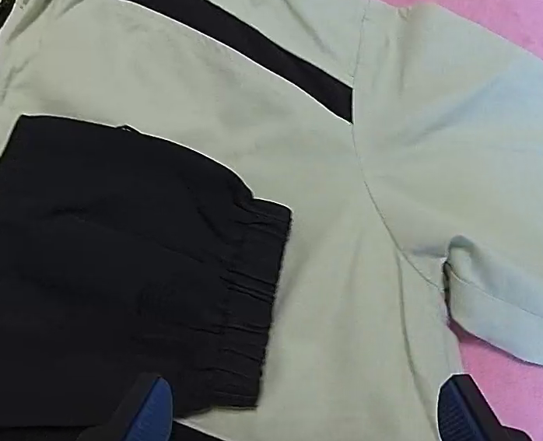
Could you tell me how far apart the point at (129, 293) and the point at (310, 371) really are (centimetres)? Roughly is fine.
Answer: 10 centimetres
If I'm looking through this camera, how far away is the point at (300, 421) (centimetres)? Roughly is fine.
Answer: 22 centimetres
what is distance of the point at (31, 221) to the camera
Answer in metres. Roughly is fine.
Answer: 0.24 metres
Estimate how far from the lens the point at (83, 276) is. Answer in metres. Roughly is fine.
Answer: 0.24 metres
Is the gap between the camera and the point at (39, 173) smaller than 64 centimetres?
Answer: Yes
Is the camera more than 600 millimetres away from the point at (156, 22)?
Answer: No
